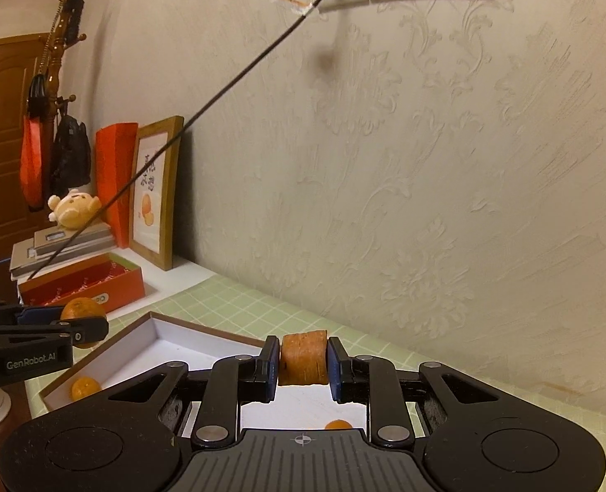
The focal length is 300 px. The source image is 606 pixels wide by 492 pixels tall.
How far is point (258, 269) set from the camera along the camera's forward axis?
592 millimetres

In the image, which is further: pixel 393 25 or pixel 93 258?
pixel 93 258

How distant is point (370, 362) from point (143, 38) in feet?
3.554

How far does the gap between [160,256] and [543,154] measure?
733mm

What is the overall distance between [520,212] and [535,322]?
140 mm

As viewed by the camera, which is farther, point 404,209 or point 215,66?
point 215,66

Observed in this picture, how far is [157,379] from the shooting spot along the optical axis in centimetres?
7.8

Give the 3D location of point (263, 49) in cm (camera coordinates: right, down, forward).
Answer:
(-6.8, -34.8, 46.4)

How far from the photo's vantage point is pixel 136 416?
0.055m

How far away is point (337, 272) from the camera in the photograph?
0.480m

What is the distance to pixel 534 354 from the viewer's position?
0.303 meters

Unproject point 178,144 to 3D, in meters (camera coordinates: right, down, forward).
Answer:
(-0.269, -0.224, 0.615)

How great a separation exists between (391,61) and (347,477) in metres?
0.431

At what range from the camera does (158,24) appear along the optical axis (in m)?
0.657

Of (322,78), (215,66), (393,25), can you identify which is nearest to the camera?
(393,25)

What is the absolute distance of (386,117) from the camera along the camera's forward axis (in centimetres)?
37.4

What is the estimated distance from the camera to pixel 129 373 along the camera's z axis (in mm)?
332

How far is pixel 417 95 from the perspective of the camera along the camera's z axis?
340mm

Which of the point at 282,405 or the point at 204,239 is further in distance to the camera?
the point at 204,239

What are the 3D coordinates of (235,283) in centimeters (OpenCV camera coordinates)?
(-13.1, 7.1, 58.6)

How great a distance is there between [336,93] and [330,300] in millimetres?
322

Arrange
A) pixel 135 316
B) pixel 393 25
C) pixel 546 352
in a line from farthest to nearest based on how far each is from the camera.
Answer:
pixel 135 316 → pixel 393 25 → pixel 546 352

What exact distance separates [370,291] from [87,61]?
1831mm
